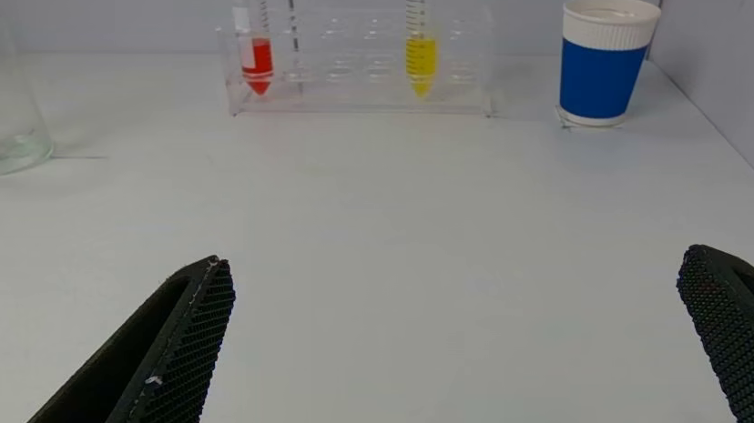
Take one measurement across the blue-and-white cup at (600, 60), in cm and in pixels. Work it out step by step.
Actual span ≈ 6.3 cm
Opposite edges: (562, 59), (641, 63)
Span in the image = √((641 − 562)² + (63 − 59)²) = 79 px
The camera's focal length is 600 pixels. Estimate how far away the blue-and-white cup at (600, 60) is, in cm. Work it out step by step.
Distance from the camera = focal length × actual span / span in the image = 600 × 6.3 / 79 = 47.8 cm
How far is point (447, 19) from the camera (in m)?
0.618
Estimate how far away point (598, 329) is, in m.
0.315
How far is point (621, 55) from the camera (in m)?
0.473
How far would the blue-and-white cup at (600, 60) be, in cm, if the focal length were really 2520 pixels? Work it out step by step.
Distance from the camera = focal length × actual span / span in the image = 2520 × 6.3 / 79 = 201.0 cm
